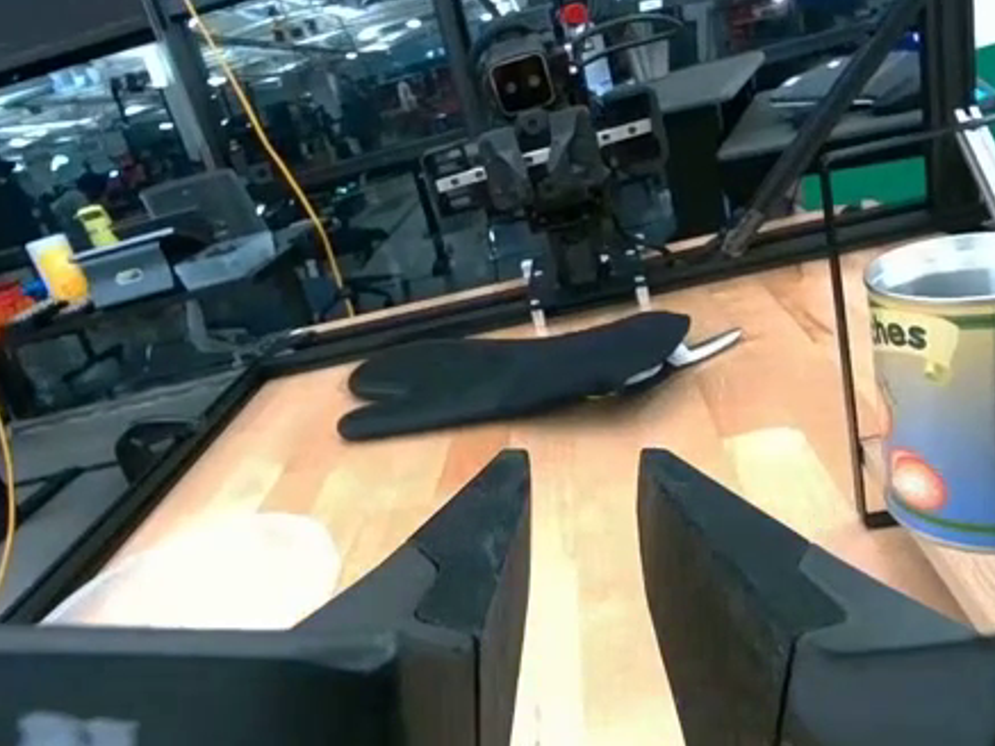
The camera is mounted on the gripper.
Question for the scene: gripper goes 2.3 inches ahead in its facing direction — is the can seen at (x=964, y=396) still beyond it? Yes
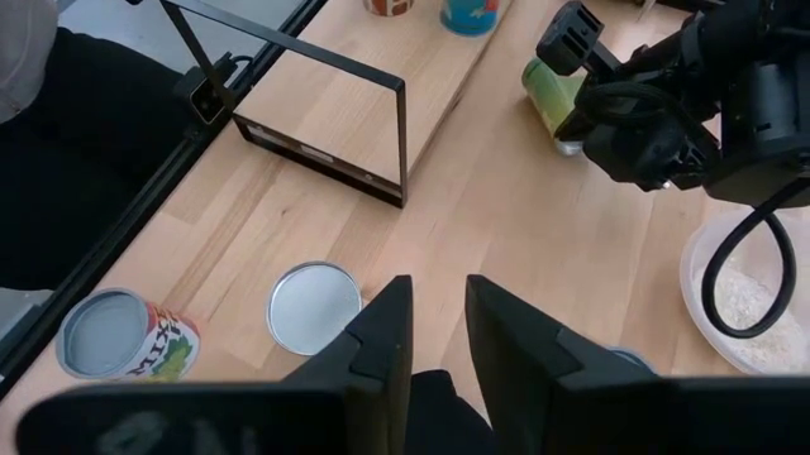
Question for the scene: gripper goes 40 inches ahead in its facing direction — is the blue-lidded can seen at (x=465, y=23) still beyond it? No
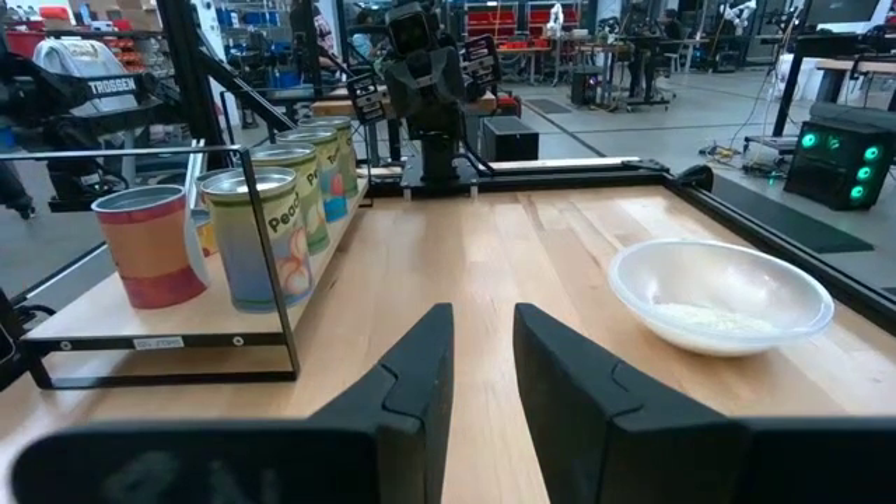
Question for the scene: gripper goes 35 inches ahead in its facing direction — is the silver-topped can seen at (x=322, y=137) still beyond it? No
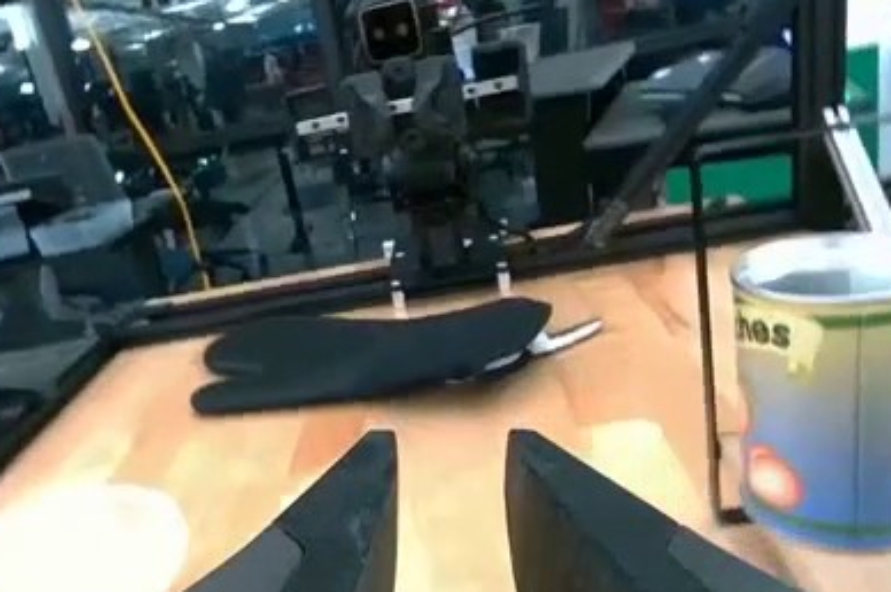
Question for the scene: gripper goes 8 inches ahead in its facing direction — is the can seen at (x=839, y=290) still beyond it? No
